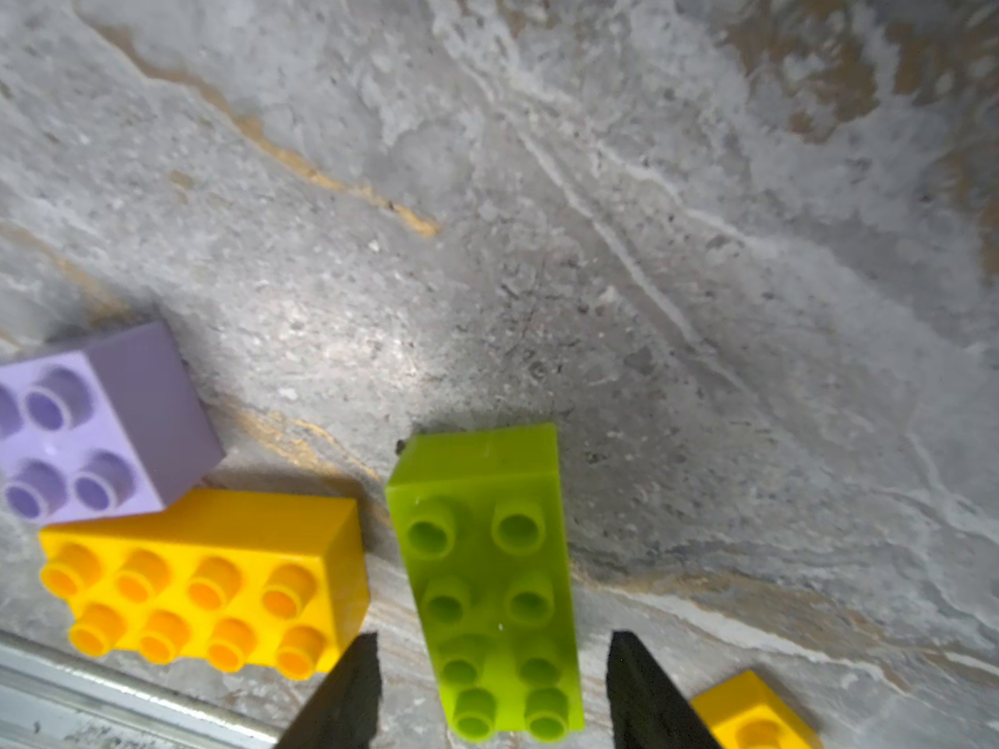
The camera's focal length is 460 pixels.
Query: In Hebrew reading order, which of the yellow square brick @ <229, 581> or the lime green brick @ <474, 484> would be read last?
Result: The yellow square brick
Query: Scanning the picture left to right like English text, which would you reach first, the lime green brick @ <474, 484> or the yellow square brick @ <229, 581>?
Result: The yellow square brick
